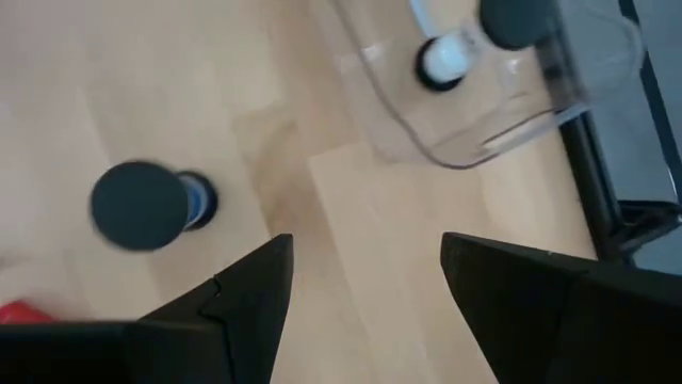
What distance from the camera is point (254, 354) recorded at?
0.07 m

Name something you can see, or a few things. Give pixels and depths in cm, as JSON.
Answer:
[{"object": "black-capped timer", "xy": [144, 205], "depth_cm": 17.1}]

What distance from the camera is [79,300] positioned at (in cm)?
25.3

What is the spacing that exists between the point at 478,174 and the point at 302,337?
0.690 ft

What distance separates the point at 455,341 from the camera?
31.1cm

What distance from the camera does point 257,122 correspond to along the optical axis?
0.912 feet

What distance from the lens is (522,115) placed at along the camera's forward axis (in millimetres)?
323

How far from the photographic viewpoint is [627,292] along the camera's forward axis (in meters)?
0.05

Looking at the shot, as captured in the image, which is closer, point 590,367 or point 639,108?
point 590,367

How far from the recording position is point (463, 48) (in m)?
0.24

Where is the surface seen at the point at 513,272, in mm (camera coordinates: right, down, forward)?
(36, 17, 73)

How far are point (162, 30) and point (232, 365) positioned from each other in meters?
0.28

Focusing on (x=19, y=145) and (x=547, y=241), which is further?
(x=547, y=241)

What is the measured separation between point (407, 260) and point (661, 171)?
5.498 feet

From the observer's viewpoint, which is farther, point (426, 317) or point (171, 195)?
point (426, 317)

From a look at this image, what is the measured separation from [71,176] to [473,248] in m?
0.28

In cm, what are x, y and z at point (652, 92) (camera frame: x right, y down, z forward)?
(127.1, -40.0, 139.7)

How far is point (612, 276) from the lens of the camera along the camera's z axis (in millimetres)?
57
